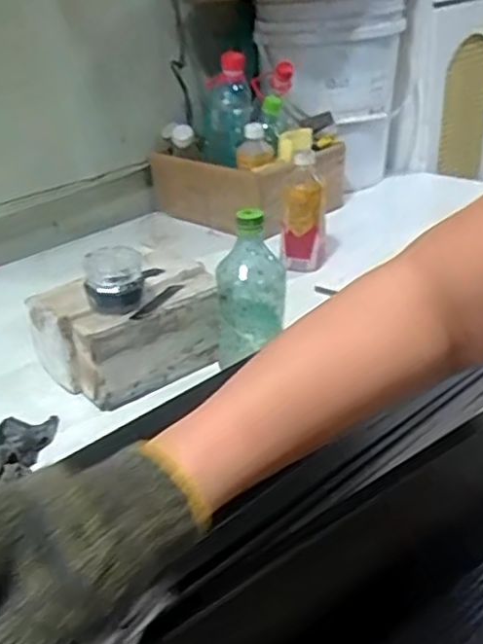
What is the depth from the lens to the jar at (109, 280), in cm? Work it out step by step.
Edges: (113, 246), (113, 314)
Real size across the view: about 8.1 cm
Size in the image = 314 - 246 = 68 px
Focal length: about 650 px
Depth = focal length * real size / size in the image = 650 * 8.1 / 68 = 77.4 cm
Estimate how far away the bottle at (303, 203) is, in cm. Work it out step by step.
Edges: (303, 150), (303, 272)
Real size across the view: about 19.3 cm
Size in the image = 272 - 150 = 122 px
Depth = focal length * real size / size in the image = 650 * 19.3 / 122 = 102.8 cm
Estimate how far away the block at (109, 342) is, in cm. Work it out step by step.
Edges: (39, 361), (217, 300)
Real size across the view: about 24.2 cm
Size in the image = sqrt((217 - 39)^2 + (361 - 300)^2) = 188 px
Depth = focal length * real size / size in the image = 650 * 24.2 / 188 = 83.7 cm
